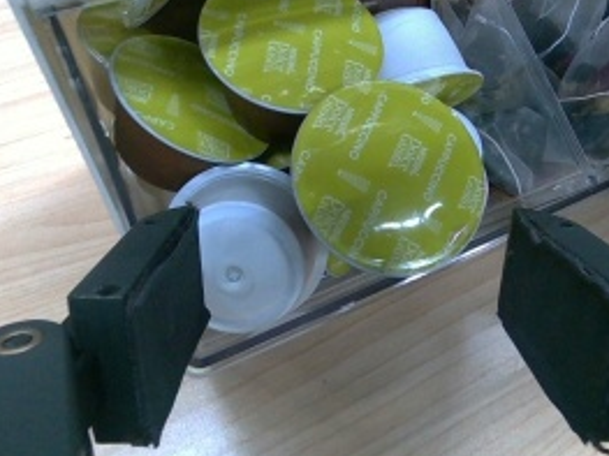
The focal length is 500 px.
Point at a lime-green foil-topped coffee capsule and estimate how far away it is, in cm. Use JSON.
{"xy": [387, 174], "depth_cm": 12.8}
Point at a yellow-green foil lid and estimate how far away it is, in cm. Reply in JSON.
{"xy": [290, 33], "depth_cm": 14.1}
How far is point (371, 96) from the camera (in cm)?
13.3
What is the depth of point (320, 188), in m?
0.124
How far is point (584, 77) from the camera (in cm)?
18.0
